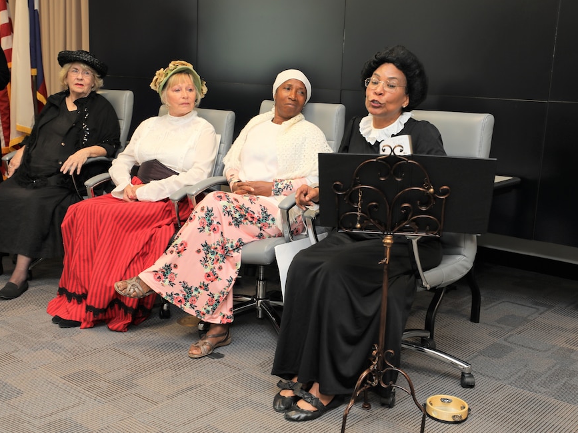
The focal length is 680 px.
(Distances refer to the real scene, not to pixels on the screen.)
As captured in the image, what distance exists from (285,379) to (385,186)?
2.90 ft

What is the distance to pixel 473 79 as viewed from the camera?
3728mm

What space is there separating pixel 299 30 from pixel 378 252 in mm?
2177

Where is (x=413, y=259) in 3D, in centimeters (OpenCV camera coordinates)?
(48, 17, 263)

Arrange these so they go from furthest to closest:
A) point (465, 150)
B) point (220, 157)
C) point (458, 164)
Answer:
point (220, 157) > point (465, 150) > point (458, 164)

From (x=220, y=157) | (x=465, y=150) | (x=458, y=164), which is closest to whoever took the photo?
(x=458, y=164)

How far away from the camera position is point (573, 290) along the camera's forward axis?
415 cm

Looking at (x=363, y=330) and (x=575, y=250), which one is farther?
(x=575, y=250)

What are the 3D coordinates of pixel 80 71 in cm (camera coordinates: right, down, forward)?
(-126, -88, 404)

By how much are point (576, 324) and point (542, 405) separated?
3.58 ft

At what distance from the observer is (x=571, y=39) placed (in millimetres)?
3398

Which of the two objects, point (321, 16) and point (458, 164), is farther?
point (321, 16)

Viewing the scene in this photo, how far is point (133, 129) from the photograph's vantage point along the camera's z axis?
214 inches

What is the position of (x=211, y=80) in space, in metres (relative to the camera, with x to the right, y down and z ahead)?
(-0.57, -0.99, 4.89)

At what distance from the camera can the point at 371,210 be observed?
7.78ft

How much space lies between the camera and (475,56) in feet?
12.2

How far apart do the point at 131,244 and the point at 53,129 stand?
46.0 inches

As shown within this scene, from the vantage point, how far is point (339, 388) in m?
2.50

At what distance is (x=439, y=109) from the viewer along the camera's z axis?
390 centimetres

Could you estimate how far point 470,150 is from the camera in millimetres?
3029

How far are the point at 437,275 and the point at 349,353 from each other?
19.8 inches

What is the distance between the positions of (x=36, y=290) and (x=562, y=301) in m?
3.04

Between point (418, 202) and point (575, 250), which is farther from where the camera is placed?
point (575, 250)
